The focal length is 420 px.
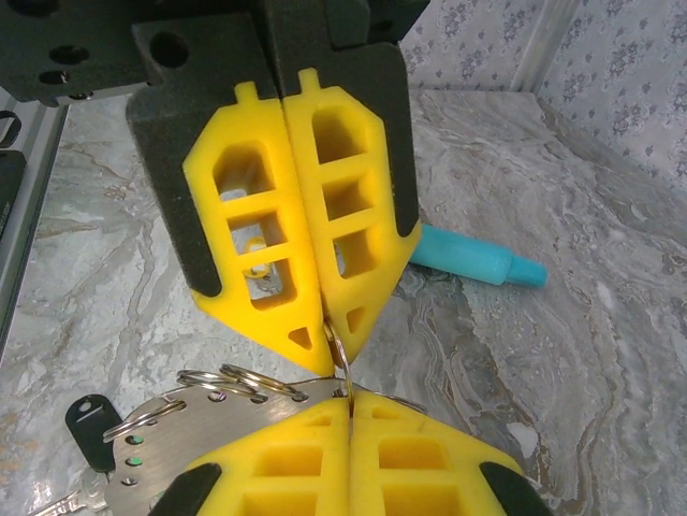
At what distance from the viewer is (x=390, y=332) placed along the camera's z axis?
300 mm

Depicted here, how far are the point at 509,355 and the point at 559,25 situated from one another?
0.641 m

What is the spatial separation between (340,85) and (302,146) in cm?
1.4

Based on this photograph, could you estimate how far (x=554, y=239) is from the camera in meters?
0.417

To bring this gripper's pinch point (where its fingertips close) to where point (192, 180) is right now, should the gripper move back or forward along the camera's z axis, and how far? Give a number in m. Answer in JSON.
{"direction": "back", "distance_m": 0.019}

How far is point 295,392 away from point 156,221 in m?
0.288

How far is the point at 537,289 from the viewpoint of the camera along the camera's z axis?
357mm

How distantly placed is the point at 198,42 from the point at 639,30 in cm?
73.2

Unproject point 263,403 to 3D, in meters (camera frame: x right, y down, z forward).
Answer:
(-0.021, 0.037, 0.107)

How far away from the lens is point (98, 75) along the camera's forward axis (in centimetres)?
8.4

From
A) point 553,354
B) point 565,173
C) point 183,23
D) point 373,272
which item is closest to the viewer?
point 183,23

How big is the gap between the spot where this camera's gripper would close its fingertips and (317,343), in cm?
1.8

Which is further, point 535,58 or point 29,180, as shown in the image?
point 535,58

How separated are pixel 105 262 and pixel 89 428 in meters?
0.130

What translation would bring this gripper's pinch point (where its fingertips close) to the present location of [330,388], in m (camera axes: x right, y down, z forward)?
(-0.005, -0.003, 0.010)

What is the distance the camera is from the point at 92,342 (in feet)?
0.850

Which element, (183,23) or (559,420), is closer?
(183,23)

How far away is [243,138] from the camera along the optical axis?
0.076 metres

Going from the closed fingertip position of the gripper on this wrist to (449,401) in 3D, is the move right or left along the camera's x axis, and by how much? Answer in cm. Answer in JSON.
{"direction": "right", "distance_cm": 6.6}

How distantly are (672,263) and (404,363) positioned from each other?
1.067 ft

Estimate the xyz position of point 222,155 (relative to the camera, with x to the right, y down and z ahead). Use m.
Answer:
(-0.022, -0.019, 0.077)

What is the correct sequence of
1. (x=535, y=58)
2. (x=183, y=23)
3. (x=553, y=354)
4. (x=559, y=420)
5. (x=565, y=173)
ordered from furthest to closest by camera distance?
1. (x=535, y=58)
2. (x=565, y=173)
3. (x=553, y=354)
4. (x=559, y=420)
5. (x=183, y=23)

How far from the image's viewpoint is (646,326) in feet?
1.131

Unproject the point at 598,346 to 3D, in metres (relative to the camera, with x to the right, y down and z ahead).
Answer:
(0.195, 0.068, 0.320)

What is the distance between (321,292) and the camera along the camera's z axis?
3.60 inches

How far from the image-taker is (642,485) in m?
0.246
